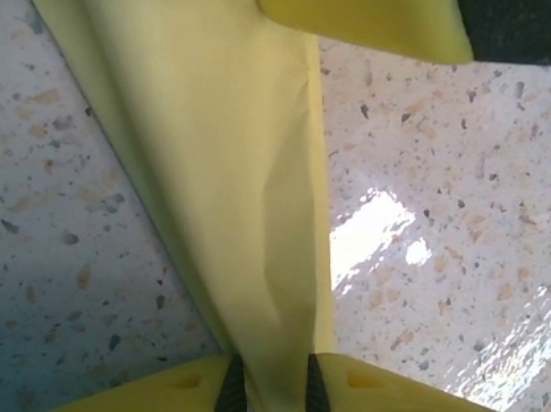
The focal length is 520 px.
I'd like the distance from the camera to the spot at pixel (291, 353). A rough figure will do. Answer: Around 0.10 m.
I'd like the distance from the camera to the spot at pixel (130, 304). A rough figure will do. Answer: Around 0.09 m.
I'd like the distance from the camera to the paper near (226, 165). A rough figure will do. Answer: Around 0.09 m.
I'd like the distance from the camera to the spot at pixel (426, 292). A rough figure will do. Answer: Around 0.11 m.
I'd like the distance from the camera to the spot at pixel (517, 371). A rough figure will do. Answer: Around 0.12 m.
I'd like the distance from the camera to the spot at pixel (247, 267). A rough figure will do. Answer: Around 0.09 m.
